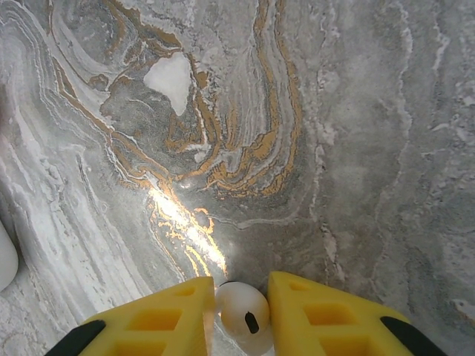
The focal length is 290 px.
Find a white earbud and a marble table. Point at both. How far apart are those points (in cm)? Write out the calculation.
White earbud: at (241, 315), depth ≈ 8.5 cm
Marble table: at (335, 111), depth ≈ 8.4 cm
Gap in the image plane ≈ 6.6 cm
Depth gap = 8.5 − 8.4 = 0.1 cm
Straight-line distance = √(gap in the image plane² + depth gap²) = √(6.6² + 0.1²) = 6.6 cm
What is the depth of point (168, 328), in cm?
7.2
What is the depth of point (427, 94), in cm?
7.5
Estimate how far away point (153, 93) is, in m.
0.11
